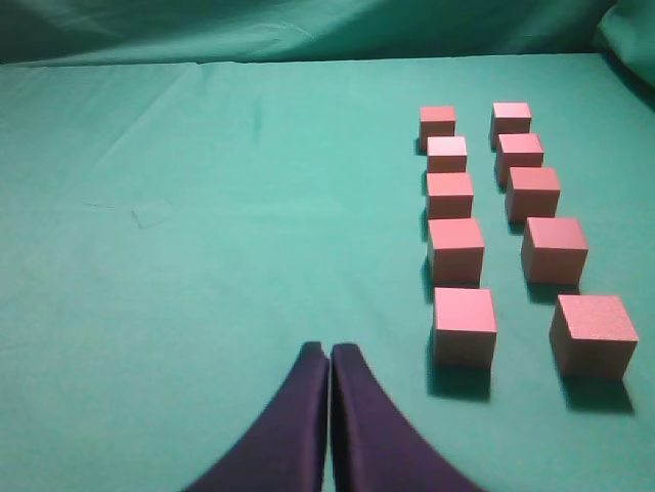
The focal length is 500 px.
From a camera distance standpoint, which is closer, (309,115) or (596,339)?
(596,339)

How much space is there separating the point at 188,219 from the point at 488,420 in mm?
263

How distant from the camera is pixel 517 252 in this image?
33.3cm

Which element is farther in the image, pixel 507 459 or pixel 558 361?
pixel 558 361

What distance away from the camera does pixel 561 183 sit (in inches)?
15.62

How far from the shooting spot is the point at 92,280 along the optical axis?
1.146ft

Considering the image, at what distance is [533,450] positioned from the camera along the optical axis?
0.227m

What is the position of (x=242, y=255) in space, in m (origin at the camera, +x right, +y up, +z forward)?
(-0.062, -0.020, 0.354)

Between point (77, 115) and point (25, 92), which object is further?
point (25, 92)

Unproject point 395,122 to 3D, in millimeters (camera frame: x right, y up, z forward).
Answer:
(66, 105, 503)

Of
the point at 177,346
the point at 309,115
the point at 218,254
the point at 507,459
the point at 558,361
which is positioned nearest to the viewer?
the point at 507,459

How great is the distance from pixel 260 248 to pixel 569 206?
0.227 meters

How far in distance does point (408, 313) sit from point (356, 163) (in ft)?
0.605

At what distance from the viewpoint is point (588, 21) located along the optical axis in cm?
61.2

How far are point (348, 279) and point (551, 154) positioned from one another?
0.759 ft

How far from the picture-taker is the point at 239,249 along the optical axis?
360 mm

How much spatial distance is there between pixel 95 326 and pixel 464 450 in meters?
0.225

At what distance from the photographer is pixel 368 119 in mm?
514

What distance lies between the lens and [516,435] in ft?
0.764

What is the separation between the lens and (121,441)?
0.248 meters

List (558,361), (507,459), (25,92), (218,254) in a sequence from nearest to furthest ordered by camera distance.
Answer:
(507,459) → (558,361) → (218,254) → (25,92)

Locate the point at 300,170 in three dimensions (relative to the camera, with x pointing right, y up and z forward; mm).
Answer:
(-26, 50, 442)

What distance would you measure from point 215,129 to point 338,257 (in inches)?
10.14
